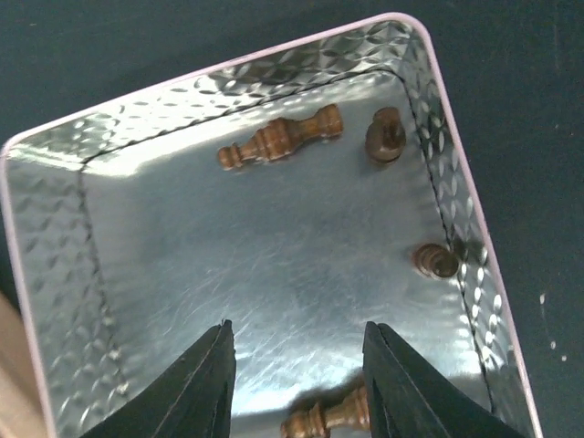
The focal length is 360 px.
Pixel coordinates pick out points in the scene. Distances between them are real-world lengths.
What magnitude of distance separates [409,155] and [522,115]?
53mm

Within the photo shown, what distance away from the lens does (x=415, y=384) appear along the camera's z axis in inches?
2.39

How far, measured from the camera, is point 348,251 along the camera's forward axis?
0.546 ft

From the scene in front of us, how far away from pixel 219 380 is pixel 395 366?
0.126 feet

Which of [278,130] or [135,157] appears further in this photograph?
[135,157]

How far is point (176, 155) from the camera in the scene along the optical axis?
18.0 cm

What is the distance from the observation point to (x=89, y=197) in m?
0.185

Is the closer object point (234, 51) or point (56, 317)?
point (56, 317)

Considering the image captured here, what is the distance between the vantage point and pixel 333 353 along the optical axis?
166 millimetres

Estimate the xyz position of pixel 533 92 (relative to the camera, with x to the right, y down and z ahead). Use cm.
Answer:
(10.9, -5.7, 15.8)

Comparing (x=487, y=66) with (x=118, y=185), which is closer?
(x=487, y=66)

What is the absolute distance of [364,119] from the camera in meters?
0.166

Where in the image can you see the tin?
(55, 228)

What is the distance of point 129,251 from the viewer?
0.182m

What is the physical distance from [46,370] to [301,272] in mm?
111

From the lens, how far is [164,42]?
0.185 m

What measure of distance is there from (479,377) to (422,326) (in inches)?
1.25

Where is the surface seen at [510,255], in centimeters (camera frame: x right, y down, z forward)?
(9.9, 1.6, 15.8)
